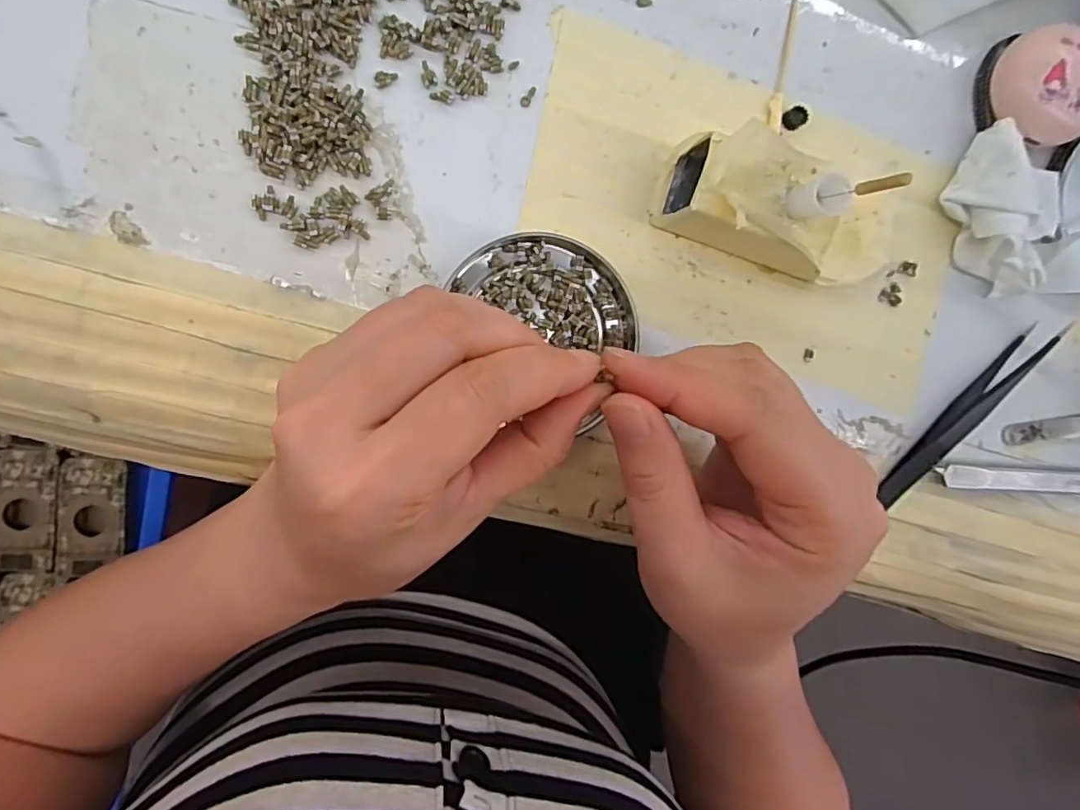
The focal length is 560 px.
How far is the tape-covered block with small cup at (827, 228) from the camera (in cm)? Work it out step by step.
Opposite edges: (668, 164), (890, 239)
True size ~ 8.8 cm
Apparent size = sqrt((890 - 668)**2 + (239 - 164)**2) = 234 px
Depth = focal length * true size / apparent size = 560 * 8.8 / 234 = 21.1 cm
